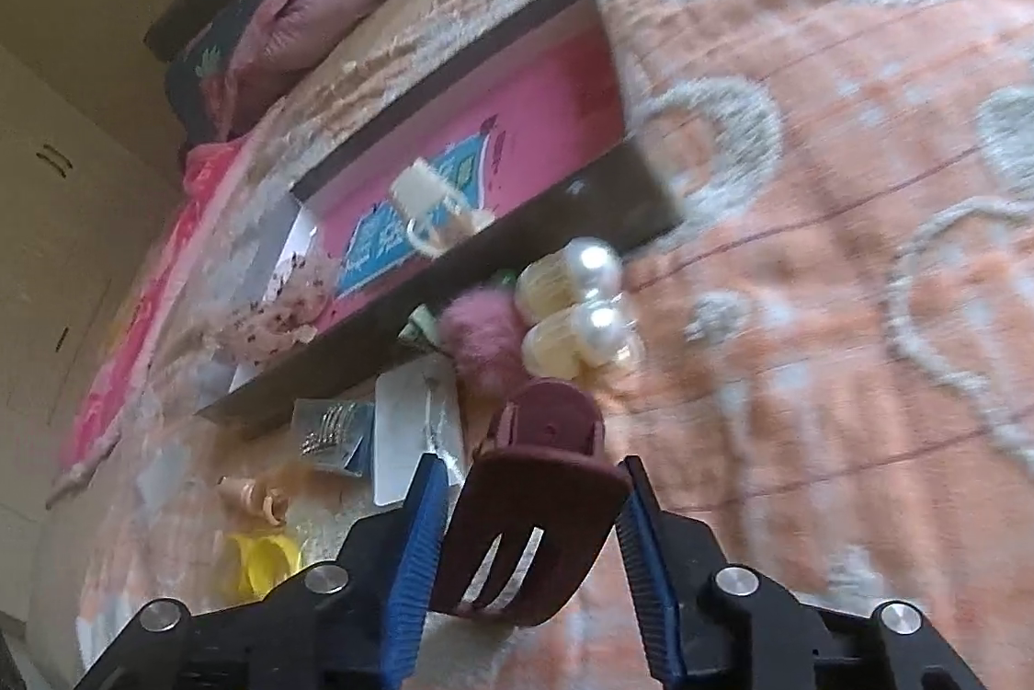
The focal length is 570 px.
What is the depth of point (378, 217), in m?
0.371
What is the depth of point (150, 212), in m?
2.425
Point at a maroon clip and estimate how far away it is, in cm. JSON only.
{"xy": [542, 469], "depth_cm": 10.0}
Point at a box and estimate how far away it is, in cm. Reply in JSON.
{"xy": [522, 120], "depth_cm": 31.1}
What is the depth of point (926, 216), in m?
0.136
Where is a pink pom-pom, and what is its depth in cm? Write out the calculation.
Location: (481, 328)
Opposite edges: (452, 359), (527, 328)
Size in the image = sqrt((527 - 452)**2 + (359 - 328)**2) = 81 px
Actual size ~ 2.9 cm
Distance = focal length * actual size / size in the image = 570 * 2.9 / 81 = 20.4 cm
